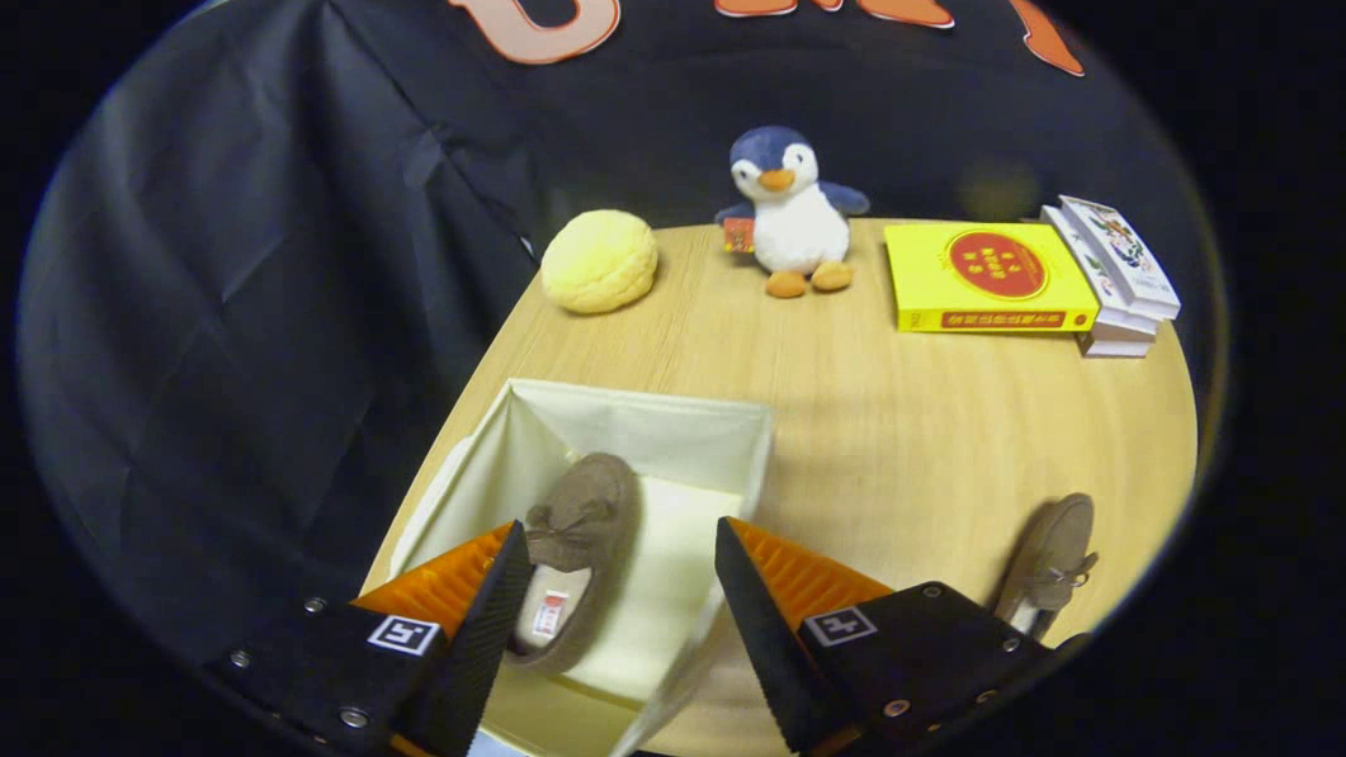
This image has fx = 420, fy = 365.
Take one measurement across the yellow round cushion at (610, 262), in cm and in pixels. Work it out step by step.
Physical size ≈ 14.9 cm
Edges: (542, 262), (657, 262)
Apparent size = 657 − 542 = 115 px
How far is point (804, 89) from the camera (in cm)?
43.8
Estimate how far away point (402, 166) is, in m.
0.71
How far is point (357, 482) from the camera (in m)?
0.68
